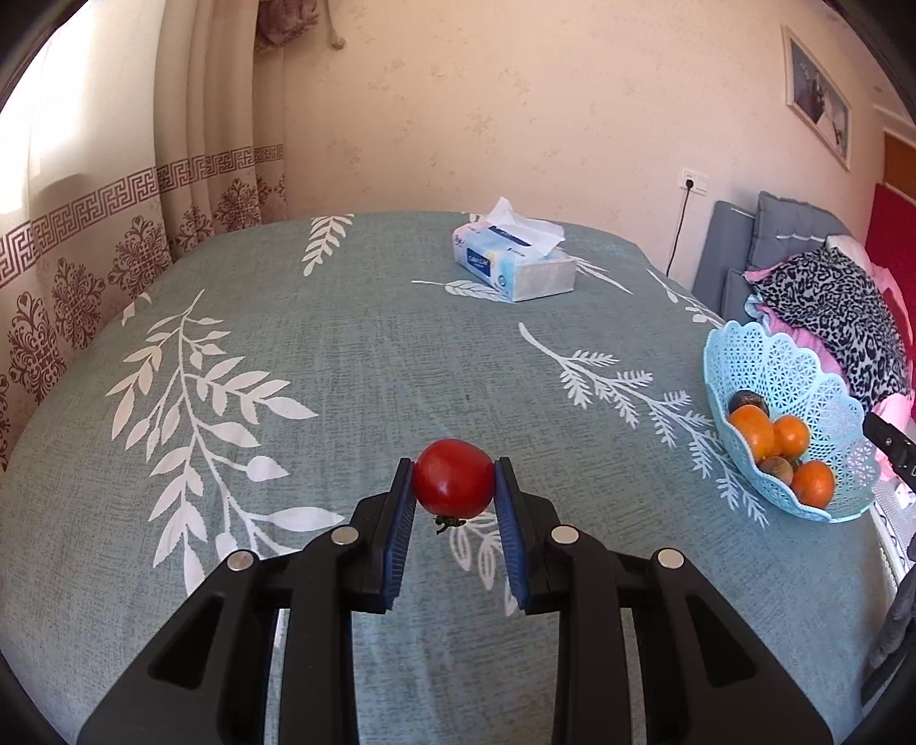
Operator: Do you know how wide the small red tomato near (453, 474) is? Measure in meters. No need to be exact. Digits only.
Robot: 0.03
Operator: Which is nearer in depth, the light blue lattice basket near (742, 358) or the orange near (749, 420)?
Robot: orange
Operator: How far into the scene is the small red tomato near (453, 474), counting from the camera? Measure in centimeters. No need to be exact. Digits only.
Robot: 11
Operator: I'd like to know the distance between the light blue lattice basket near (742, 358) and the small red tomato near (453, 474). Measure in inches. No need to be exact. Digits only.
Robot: 13
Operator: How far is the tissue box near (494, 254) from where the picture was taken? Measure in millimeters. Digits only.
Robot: 346
